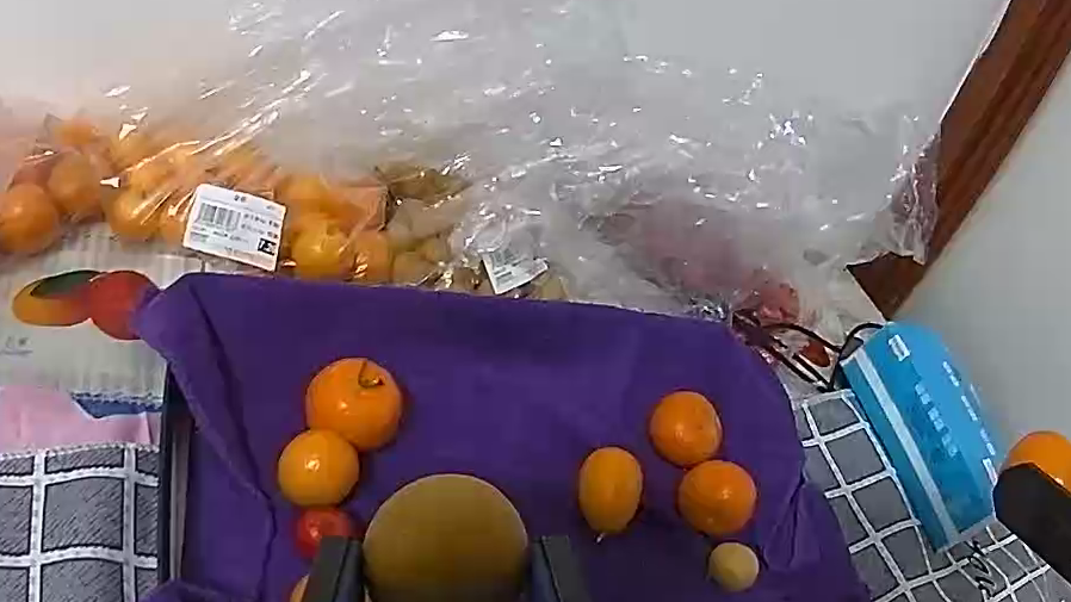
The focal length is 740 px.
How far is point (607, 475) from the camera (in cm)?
33.8
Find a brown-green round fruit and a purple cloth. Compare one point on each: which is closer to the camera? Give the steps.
Brown-green round fruit: pixel (445, 546), depth ≈ 11.2 cm
Purple cloth: pixel (517, 377), depth ≈ 39.5 cm
Compare the depths: 11.2 < 39.5
Closer to the camera: brown-green round fruit
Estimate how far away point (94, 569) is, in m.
0.26
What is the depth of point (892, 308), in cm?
69.2
